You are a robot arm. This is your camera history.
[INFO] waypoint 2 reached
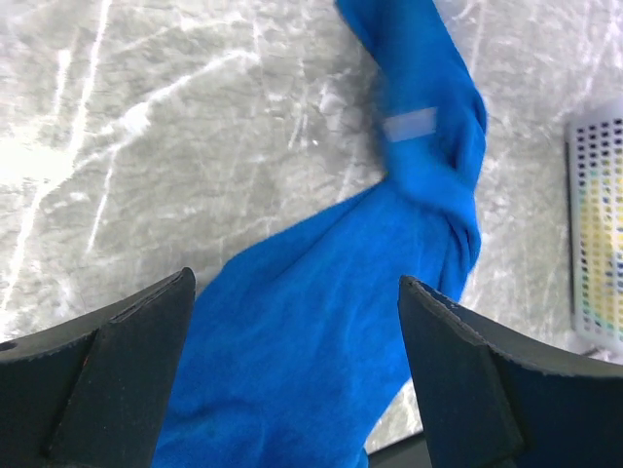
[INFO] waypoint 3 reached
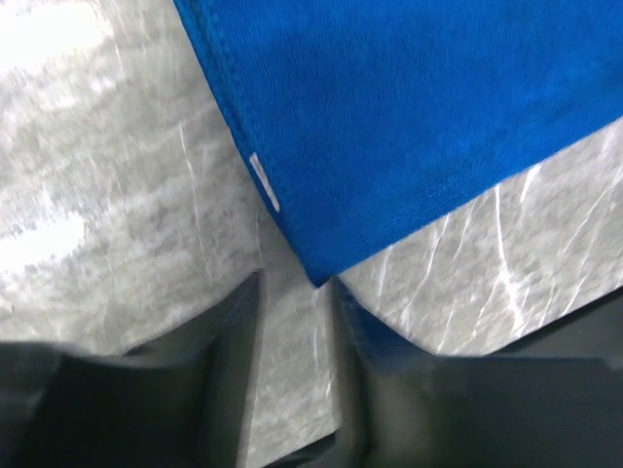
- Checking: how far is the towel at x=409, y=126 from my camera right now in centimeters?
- about 16.3 centimetres
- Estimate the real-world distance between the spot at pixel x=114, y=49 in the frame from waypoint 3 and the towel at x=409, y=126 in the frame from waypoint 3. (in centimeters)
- about 11.4 centimetres
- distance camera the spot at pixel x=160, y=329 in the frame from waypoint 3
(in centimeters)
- about 16.3 centimetres
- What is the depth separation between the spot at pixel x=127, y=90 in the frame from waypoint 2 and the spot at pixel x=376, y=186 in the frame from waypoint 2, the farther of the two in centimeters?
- about 9.6 centimetres
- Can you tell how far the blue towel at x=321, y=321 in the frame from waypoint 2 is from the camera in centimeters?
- about 28.0 centimetres
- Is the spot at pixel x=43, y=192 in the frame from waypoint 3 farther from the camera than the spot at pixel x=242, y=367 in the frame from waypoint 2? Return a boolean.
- false
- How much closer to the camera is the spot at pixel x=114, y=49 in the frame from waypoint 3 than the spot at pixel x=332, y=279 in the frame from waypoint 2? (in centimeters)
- 16.1 centimetres
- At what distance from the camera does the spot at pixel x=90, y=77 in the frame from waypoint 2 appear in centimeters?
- about 20.6 centimetres
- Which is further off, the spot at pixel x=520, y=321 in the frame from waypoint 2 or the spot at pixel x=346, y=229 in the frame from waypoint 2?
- the spot at pixel x=520, y=321 in the frame from waypoint 2
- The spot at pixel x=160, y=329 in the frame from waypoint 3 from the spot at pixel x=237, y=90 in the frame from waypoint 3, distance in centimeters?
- about 10.3 centimetres
